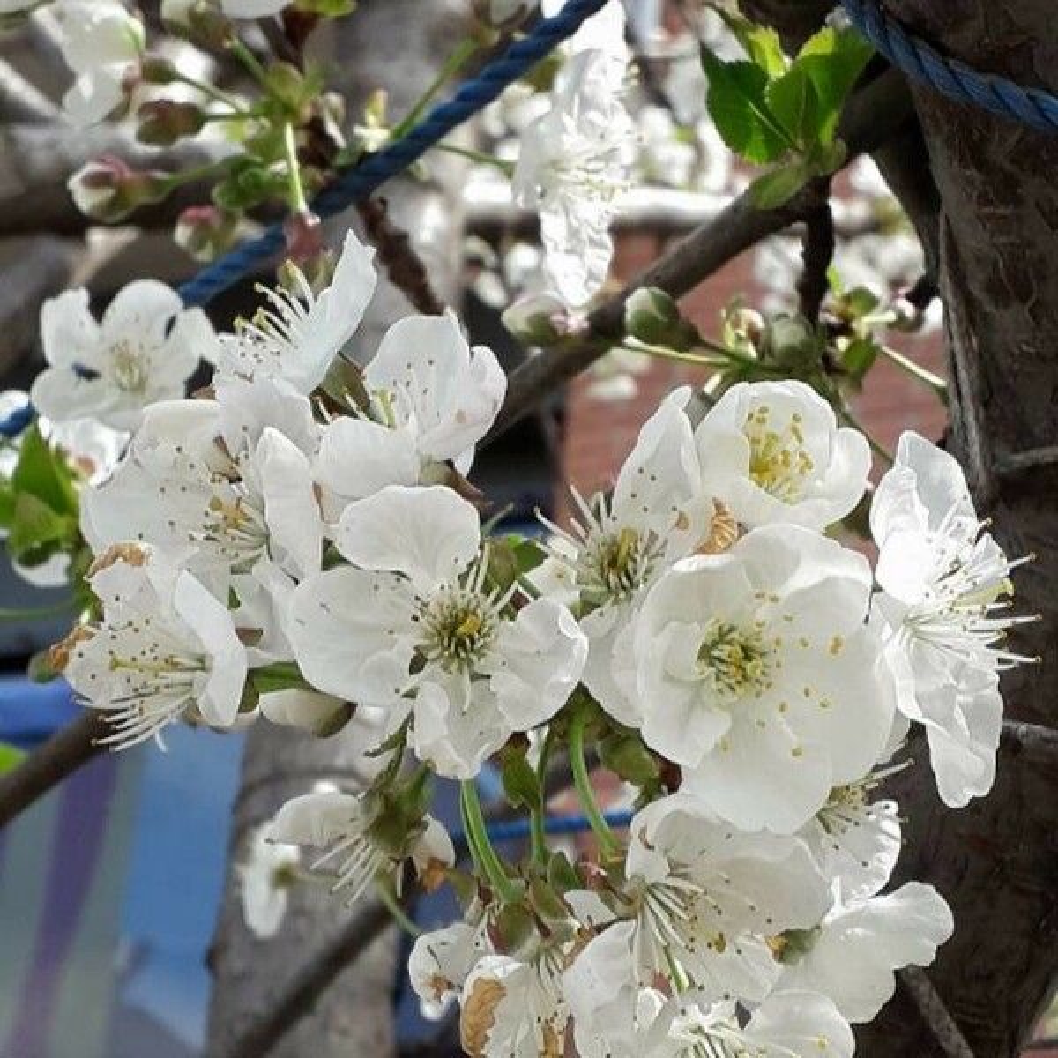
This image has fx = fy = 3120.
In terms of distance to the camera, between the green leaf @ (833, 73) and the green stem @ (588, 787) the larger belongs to the green leaf.
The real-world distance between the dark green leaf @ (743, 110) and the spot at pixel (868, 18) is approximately 5.3 centimetres.
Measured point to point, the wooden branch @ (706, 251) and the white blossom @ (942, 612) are 14.5 centimetres apart.
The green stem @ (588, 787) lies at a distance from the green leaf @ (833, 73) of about 11.7 centimetres.
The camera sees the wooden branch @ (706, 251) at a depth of 47.1 centimetres.
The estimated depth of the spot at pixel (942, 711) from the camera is 32.9 centimetres.
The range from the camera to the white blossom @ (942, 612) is 33.6 centimetres.
